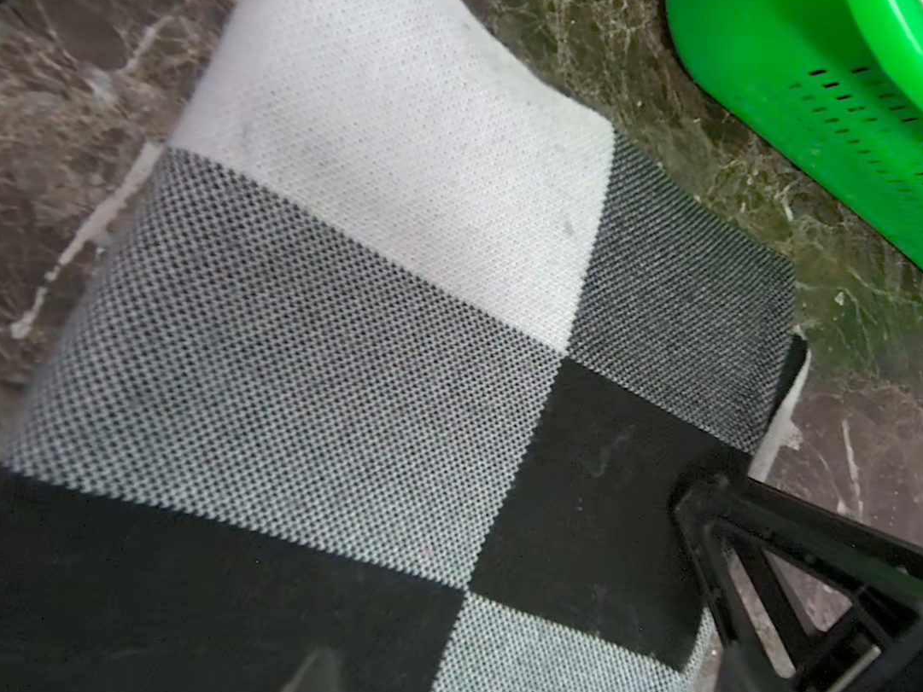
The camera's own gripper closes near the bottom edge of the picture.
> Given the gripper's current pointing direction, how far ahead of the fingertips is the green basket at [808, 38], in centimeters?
Around 13.6 cm.
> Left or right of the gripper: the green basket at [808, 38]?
Right.
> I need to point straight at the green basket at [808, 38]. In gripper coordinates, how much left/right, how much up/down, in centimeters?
Right 8.7 cm, up 9.0 cm.
